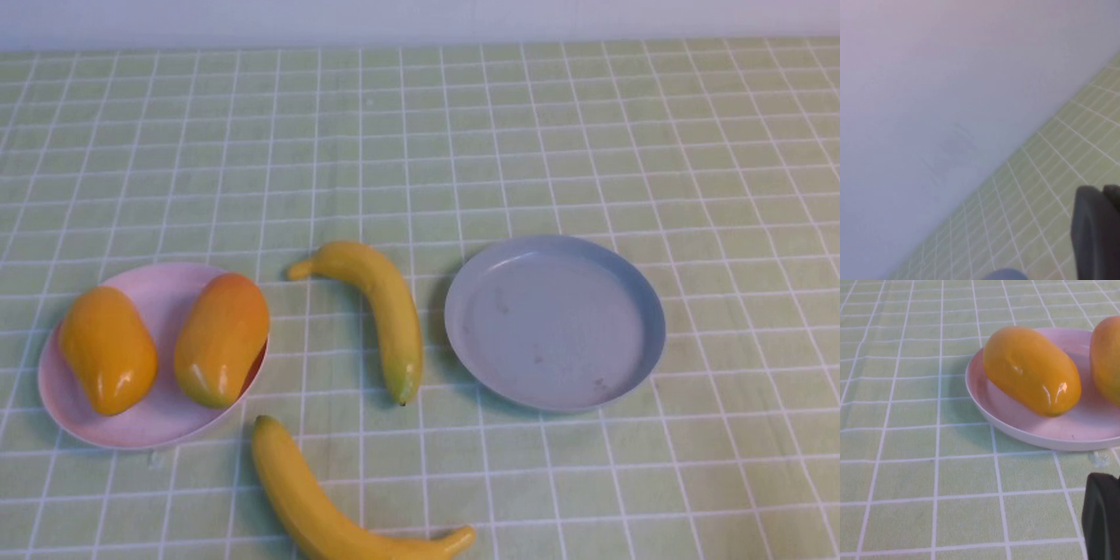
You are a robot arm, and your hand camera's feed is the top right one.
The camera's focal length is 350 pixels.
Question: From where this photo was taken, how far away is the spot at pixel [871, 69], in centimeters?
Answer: Along the camera's viewing axis, the spot at pixel [871, 69] is 59.3cm out.

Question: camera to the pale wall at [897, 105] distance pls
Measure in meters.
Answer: The pale wall at [897, 105] is at a depth of 0.626m.

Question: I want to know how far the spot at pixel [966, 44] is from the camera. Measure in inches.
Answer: Looking through the camera, the spot at pixel [966, 44] is about 24.4in away.

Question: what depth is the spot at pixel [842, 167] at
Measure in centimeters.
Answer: The spot at pixel [842, 167] appears at a camera distance of 64.2cm.

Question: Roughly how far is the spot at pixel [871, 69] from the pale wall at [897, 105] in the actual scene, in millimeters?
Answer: From the spot at pixel [871, 69] to the pale wall at [897, 105] it is 76mm.

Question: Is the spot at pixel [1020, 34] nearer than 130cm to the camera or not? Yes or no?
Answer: yes

